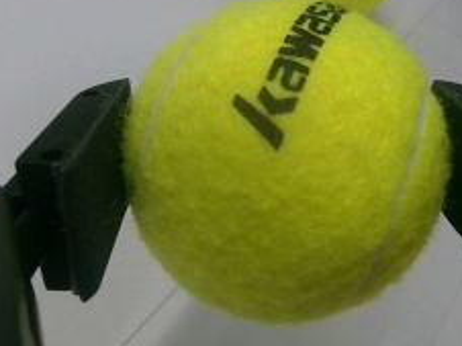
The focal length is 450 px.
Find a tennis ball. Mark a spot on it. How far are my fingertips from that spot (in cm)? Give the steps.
Where the fingertips would meet: pixel (270, 130), depth ≈ 10.8 cm
Tennis ball: pixel (285, 146), depth ≈ 7.8 cm
Forward = object depth - fingertip depth = 7.8 - 10.8 = -3.0 cm
Right of the fingertips ≈ 0.1 cm
Down from the fingertips ≈ 0.4 cm
Distance = sqrt(forward^2 + right^2 + down^2) = sqrt((-3.0)^2 + 0.1^2 + 0.4^2) = 3.0 cm
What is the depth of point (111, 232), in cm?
9.5
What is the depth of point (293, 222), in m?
0.079
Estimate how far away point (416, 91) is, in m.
0.088
